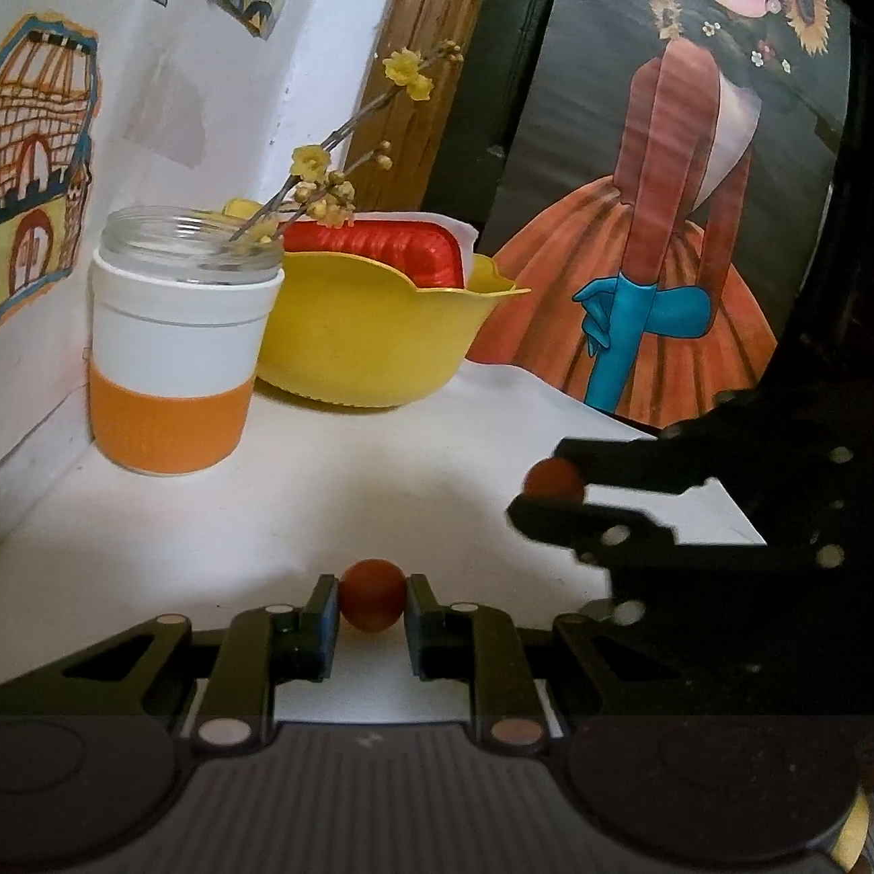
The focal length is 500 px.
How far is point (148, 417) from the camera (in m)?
0.19
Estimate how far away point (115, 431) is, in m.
0.20
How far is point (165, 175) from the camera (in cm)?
21.2
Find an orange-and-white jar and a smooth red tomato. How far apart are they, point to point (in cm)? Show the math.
Orange-and-white jar: at (185, 298), depth ≈ 16.4 cm
Smooth red tomato: at (372, 593), depth ≈ 15.6 cm
Gap across the image ≈ 12.1 cm
Depth gap = 16.4 - 15.6 = 0.8 cm
Total distance = √(gap across the image² + depth gap²) = √(12.1² + 0.8²) = 12.1 cm
